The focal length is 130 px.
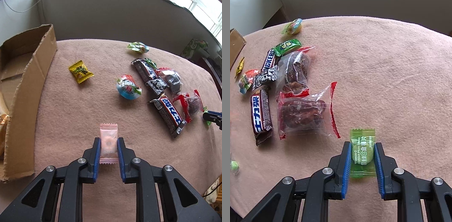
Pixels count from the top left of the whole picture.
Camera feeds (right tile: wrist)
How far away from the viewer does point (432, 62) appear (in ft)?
0.445

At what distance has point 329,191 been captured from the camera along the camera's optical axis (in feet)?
0.206

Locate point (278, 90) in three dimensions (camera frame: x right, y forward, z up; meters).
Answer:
(-0.081, 0.153, 0.026)

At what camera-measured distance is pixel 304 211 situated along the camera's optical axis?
0.045 meters

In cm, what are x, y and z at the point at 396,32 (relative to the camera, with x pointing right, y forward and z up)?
(7.9, 16.0, 12.1)

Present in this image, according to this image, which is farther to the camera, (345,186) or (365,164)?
(365,164)

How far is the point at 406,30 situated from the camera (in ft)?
0.516

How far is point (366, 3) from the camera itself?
1.534ft

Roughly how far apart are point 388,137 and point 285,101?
11.5 cm

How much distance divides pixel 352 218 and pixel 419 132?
0.120 m

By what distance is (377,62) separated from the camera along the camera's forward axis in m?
0.151

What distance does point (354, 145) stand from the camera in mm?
114

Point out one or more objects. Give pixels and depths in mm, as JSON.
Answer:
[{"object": "green candy sachet", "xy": [362, 152], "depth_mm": 110}]

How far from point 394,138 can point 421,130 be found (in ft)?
0.107

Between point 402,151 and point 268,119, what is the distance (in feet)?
0.540

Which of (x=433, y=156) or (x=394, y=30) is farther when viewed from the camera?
(x=394, y=30)

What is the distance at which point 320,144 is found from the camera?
0.457ft

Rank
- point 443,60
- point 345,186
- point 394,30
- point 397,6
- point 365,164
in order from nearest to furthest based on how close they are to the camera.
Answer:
point 345,186 < point 365,164 < point 443,60 < point 394,30 < point 397,6
